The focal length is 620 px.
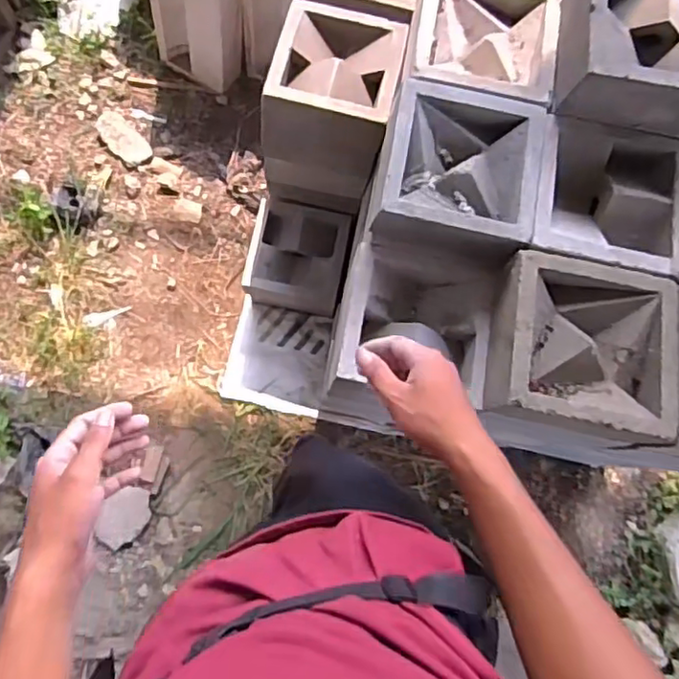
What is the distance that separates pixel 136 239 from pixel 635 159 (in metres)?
1.09

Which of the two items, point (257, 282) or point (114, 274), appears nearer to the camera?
point (257, 282)

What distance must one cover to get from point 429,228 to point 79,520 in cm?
55.2

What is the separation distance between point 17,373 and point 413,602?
47.31 inches

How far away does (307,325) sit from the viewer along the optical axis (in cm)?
145.8

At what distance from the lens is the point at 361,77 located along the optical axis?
968 millimetres

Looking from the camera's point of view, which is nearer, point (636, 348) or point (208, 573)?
point (208, 573)

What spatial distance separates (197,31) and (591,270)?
1.06m

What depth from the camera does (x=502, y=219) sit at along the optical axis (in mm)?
842

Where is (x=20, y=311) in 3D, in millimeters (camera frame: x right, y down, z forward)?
(-742, -69, 1386)

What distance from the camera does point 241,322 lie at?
4.802 feet

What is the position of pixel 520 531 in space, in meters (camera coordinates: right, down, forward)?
(0.125, 0.129, 0.486)

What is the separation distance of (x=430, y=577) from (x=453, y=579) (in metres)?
0.02

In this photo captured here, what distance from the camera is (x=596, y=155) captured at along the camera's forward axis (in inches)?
33.53

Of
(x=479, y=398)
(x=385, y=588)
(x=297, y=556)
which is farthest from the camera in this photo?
(x=479, y=398)

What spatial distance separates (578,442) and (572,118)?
2.457 feet

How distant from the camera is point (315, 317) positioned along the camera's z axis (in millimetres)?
1457

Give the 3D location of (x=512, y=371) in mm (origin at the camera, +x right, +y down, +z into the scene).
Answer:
(203, 30, 786)

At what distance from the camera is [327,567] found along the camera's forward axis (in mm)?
496

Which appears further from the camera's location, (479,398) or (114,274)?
(114,274)

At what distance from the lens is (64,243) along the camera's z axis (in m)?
1.40

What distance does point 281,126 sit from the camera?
1008mm

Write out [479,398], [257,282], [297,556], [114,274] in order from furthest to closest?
1. [114,274]
2. [257,282]
3. [479,398]
4. [297,556]
